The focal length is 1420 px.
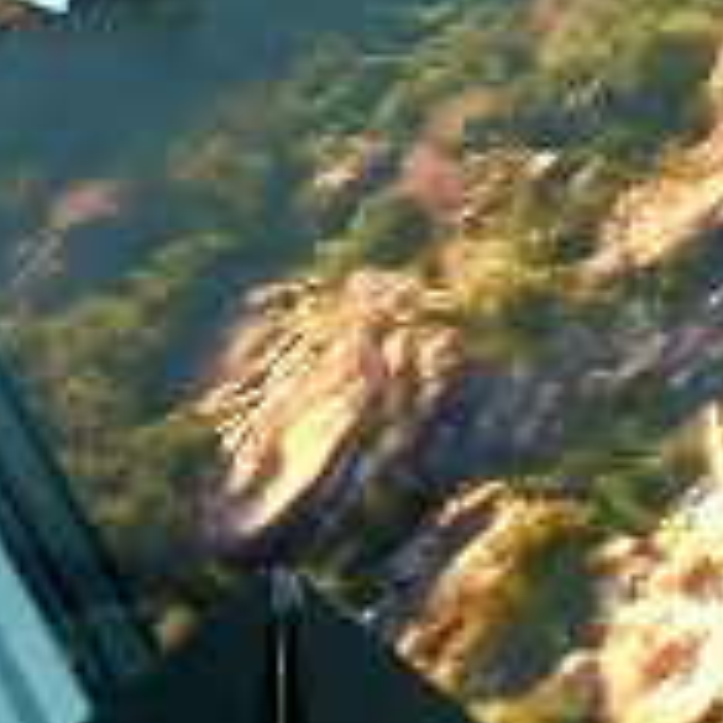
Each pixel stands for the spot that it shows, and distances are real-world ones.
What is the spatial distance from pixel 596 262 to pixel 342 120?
0.111 metres

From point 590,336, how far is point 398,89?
12.2 cm

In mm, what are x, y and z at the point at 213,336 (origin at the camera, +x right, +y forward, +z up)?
(-50, 480, 8)

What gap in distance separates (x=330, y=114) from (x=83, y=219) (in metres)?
0.100

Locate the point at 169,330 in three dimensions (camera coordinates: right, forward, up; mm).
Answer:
(-66, 488, 11)

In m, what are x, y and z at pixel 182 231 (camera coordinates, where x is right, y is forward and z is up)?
(-0.064, 0.502, 0.046)

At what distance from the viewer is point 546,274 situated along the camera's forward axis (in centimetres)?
44.3

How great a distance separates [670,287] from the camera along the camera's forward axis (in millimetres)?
425

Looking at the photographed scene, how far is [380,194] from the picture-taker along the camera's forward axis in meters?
0.479

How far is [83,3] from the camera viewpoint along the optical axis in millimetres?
562

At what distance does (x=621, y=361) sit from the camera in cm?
42.1

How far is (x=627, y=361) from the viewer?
42.0cm

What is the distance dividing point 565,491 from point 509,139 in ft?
0.411

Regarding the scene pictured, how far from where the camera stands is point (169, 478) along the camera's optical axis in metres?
0.466

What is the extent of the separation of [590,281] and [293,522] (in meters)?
0.117

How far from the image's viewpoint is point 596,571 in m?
0.396

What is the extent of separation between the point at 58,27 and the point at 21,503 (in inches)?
7.74

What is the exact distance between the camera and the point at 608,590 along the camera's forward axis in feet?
1.287
